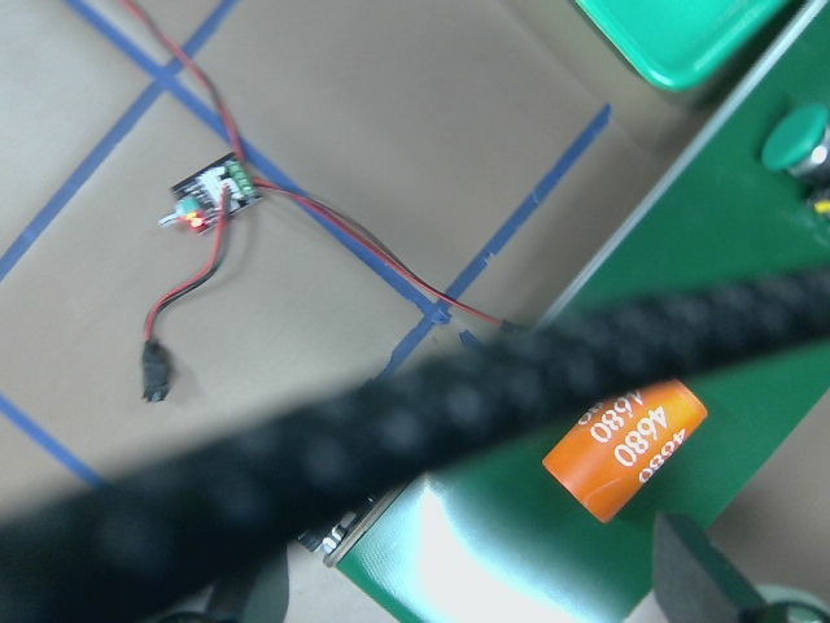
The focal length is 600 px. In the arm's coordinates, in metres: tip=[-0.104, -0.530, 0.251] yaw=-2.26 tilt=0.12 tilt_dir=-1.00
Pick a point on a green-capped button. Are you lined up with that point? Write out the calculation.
Green-capped button: at (794, 139)
Where the gripper would land: (426, 398)
Error right in the image: about 0.200 m
Error up in the image: about 0.148 m
Image right, in the arm's axes = (cos(yaw), sin(yaw)) = (cos(-2.26), sin(-2.26)) = (-0.636, -0.772)
Image up, in the arm's axes = (-sin(yaw), cos(yaw)) = (0.772, -0.636)
Move = error right * image right + error up * image up = 0.200 * (-0.636, -0.772) + 0.148 * (0.772, -0.636) = (-0.013, -0.249) m
Target = tip + move = (-0.104, -0.530) + (-0.013, -0.249) = (-0.117, -0.779) m
Length of the move = sqrt((-0.013)^2 + (-0.249)^2) = 0.249 m
Lined up (within 0.02 m)? 0.249 >= 0.02, so no
